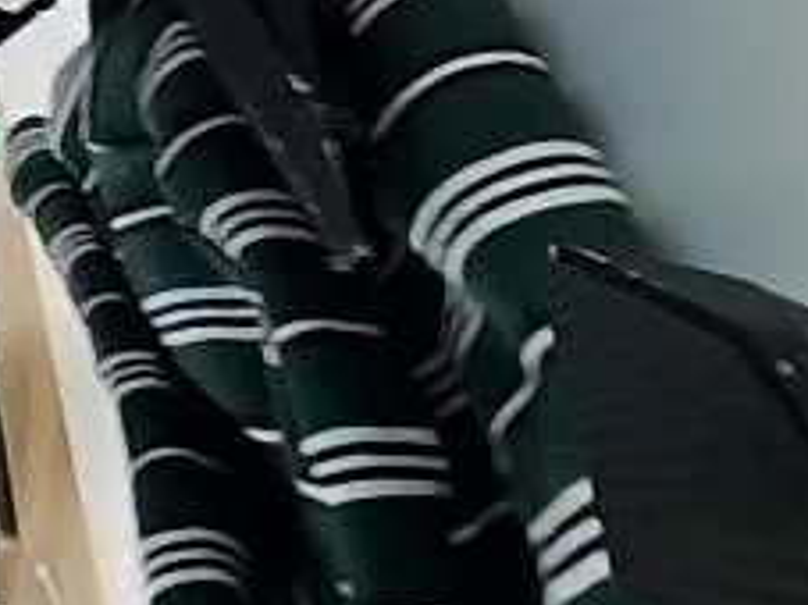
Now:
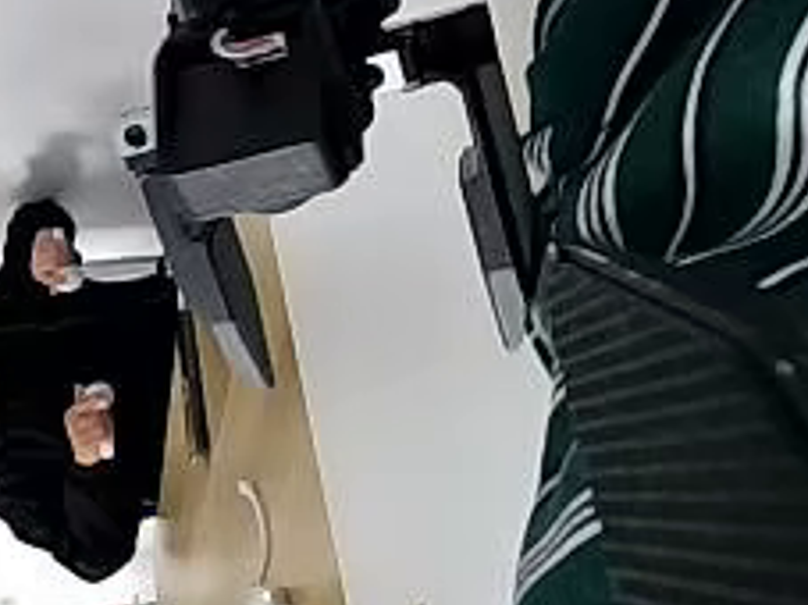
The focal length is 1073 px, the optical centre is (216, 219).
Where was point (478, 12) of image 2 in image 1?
moved
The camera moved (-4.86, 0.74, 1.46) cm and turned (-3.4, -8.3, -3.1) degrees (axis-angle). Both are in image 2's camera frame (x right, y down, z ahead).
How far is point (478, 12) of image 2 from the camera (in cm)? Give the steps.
In image 1: it moved, so can't triangulate
Estimated depth ~ 26.3 cm
